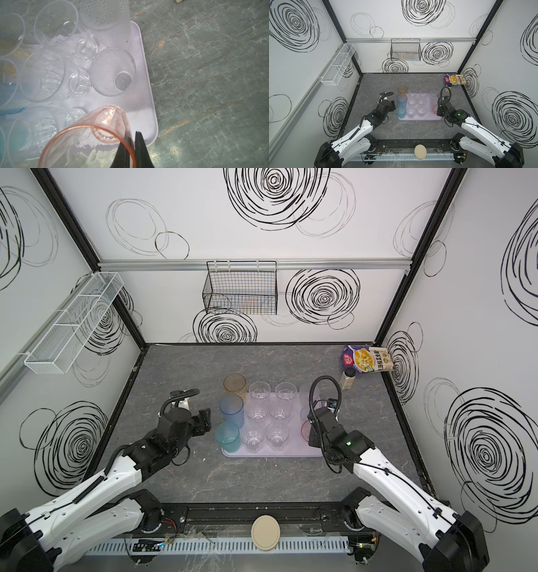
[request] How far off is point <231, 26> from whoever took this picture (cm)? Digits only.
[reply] 21.1
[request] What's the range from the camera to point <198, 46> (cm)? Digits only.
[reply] 21.4
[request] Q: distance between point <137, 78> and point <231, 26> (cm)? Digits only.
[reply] 23.7
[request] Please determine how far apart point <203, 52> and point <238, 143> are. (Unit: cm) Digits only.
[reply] 17.8
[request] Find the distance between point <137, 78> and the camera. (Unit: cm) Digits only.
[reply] 21.6
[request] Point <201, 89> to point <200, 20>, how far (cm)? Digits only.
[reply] 15.6
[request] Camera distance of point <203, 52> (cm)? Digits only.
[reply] 21.0
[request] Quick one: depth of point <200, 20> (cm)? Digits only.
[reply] 22.3
